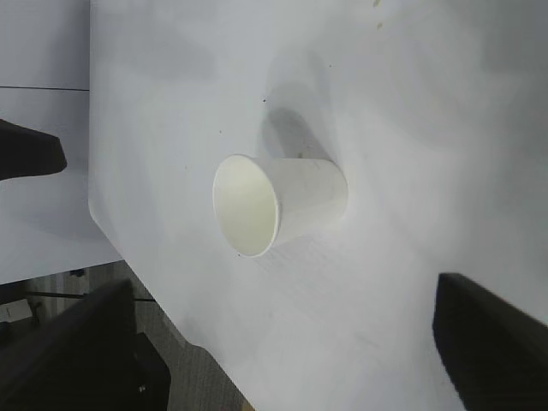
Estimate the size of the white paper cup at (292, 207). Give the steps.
Real size ≈ 9.6 cm
Edges: (213, 203), (343, 211)
Apparent size = √((343 - 213)² + (211 - 203)²) = 130 px
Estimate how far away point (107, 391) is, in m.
0.104
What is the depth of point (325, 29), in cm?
32.7
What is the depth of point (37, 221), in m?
0.835
